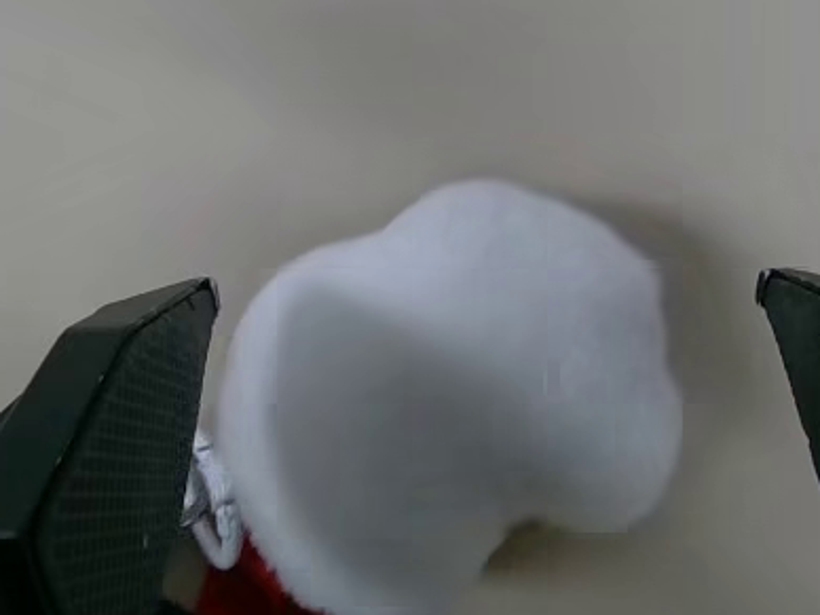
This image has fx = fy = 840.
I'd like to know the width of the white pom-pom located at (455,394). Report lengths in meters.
around 0.044 meters

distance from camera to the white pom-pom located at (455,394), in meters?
around 0.107 meters

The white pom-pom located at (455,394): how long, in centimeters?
around 6.3 centimeters

